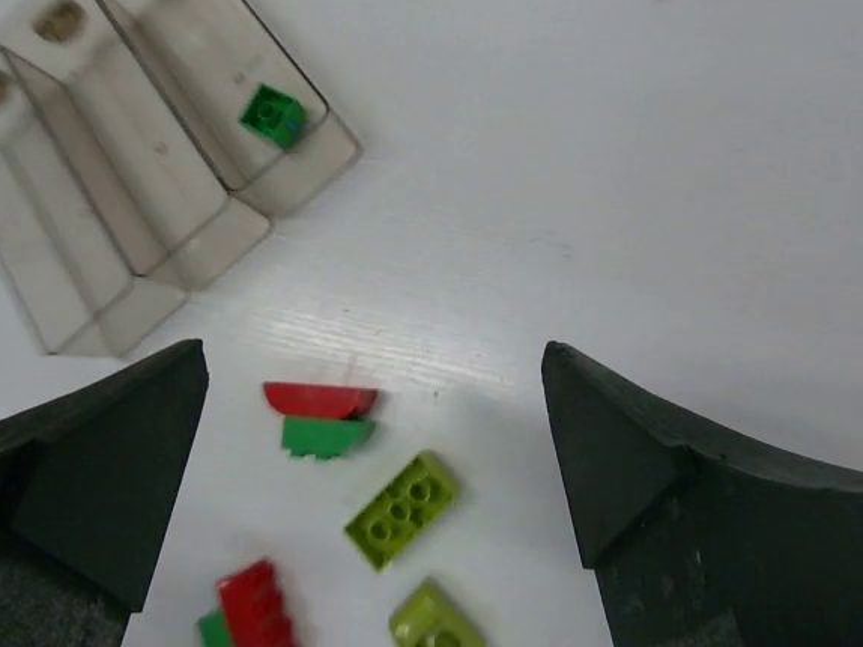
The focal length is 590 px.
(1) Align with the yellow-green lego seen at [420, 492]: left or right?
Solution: right
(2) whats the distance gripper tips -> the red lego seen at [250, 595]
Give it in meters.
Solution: 0.256 meters
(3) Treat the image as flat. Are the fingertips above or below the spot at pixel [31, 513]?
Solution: above
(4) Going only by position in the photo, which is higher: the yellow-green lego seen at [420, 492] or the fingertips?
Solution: the fingertips
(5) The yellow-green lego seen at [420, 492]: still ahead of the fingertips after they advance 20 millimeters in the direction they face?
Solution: yes
